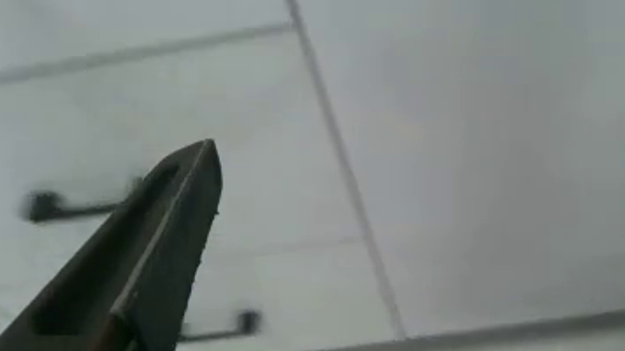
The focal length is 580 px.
From where the camera stands, is the spot at (35, 216) or the spot at (420, 23) closer?
spot at (420, 23)

How far into the scene is the spot at (522, 241), counting from the camera? Use inches. Leave out the unit.
18.8

Between the spot at (343, 290) and the spot at (158, 60), which is at greater depth?
spot at (343, 290)

